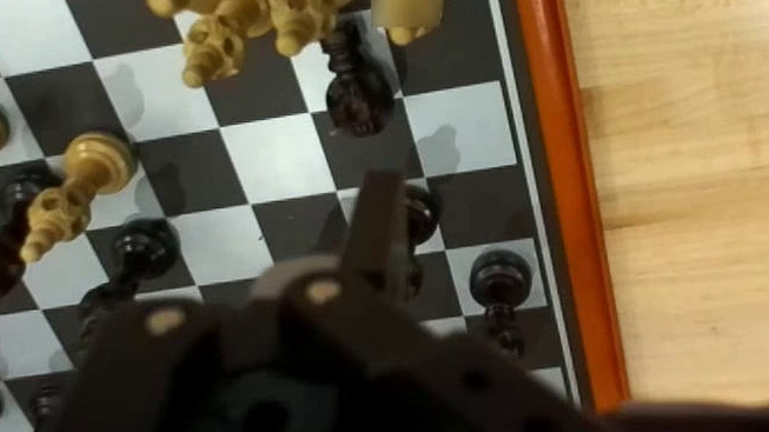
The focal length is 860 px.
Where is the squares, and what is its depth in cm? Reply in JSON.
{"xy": [278, 163], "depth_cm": 36.9}
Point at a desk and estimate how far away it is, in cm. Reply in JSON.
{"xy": [733, 157], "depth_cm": 38.5}
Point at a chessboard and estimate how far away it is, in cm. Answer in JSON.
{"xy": [544, 14], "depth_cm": 33.4}
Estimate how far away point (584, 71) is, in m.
0.36
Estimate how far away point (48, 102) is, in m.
0.36
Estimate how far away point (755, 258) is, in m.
0.41
